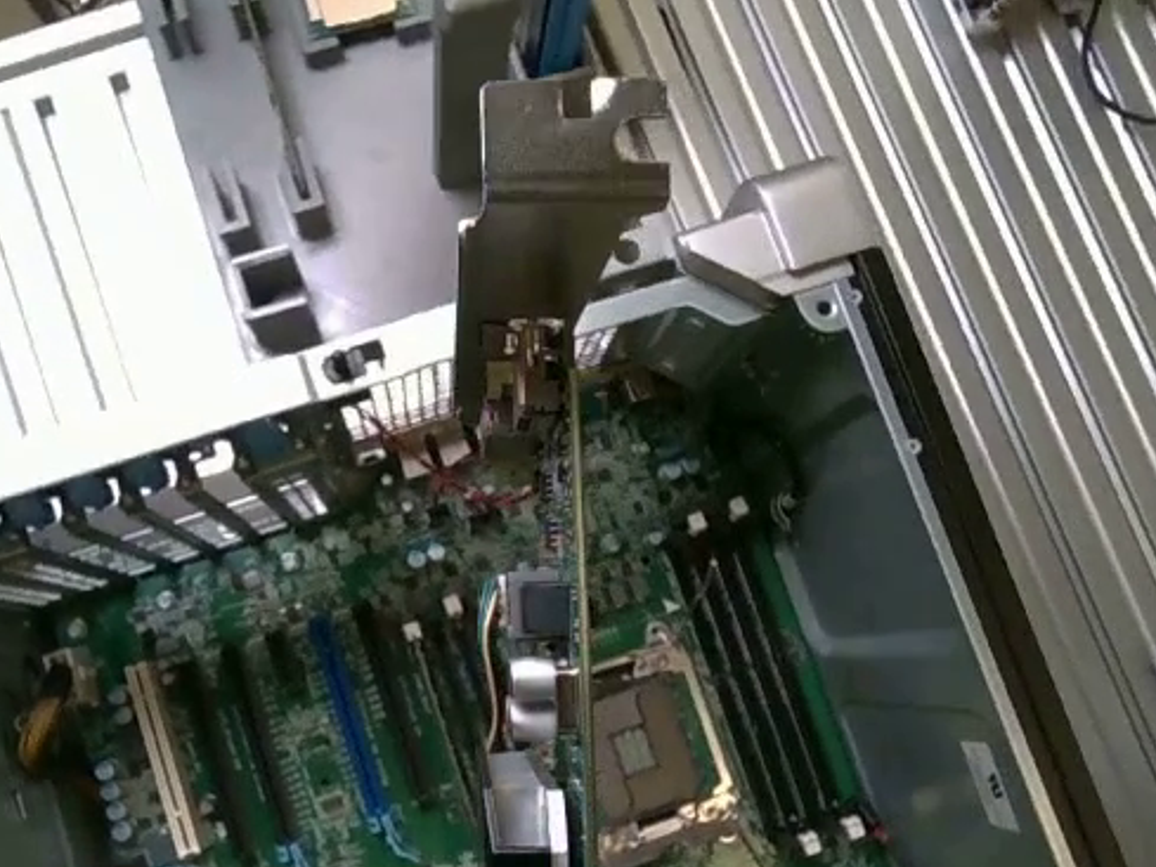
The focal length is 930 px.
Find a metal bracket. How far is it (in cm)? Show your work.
Position in the image: (786, 235)
Endpoints: (686, 271), (865, 202)
Size in the image = sqrt((865 - 686)^2 + (271 - 202)^2) = 192 px
Real size: about 5.8 cm
Depth = focal length * real size / size in the image = 930 * 5.8 / 192 = 28.1 cm
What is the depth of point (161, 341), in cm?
45.9
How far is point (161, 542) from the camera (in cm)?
37.8
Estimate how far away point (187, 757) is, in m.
0.41
